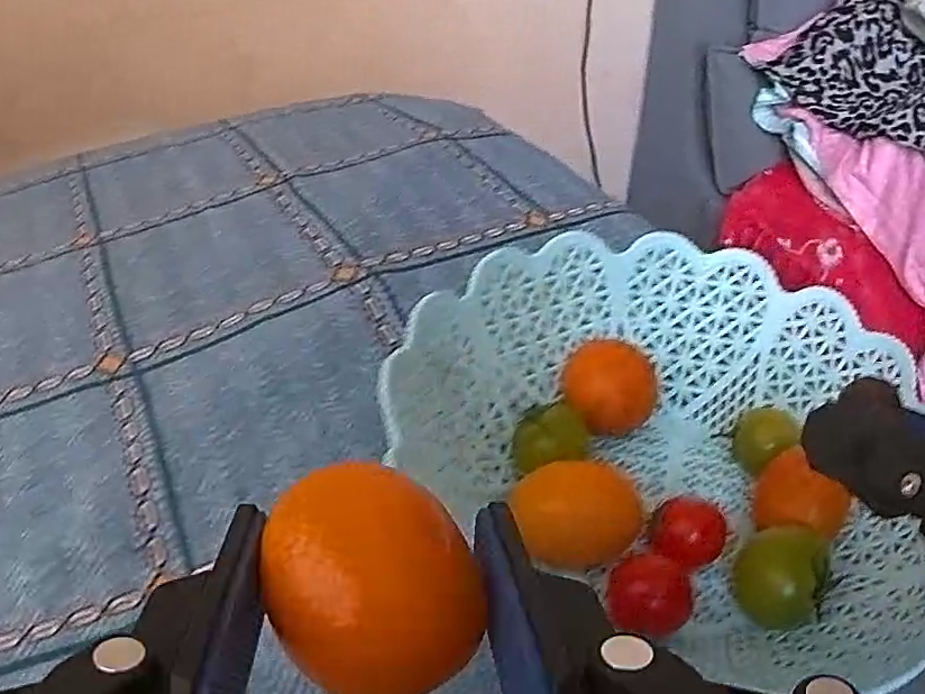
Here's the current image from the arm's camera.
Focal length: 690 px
Measure the width of the orange seen at column 369, row 575 from the image. Round it.
Answer:
3 cm.
Report the point-to-point distance between the light blue lattice basket seen at column 731, row 341 and the orange seen at column 369, row 575. Round it.
Answer:
24 cm.
How far does the orange seen at column 369, row 575 lie from the point of view of this shot? Round it.
Answer:
10 cm.
